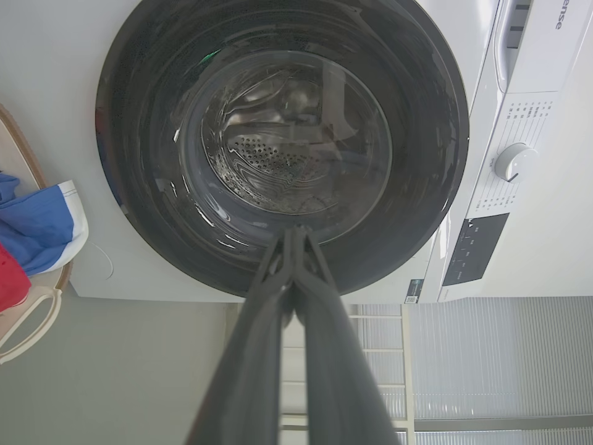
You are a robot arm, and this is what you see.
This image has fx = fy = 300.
Relative to the camera, the point at (396, 316) sits at a depth of 2.006 m.
Relative to the camera, the point at (76, 177) sits at a depth of 0.475 m.
Seen from the camera, of the point at (95, 150) and the point at (115, 345) the further one is the point at (115, 345).
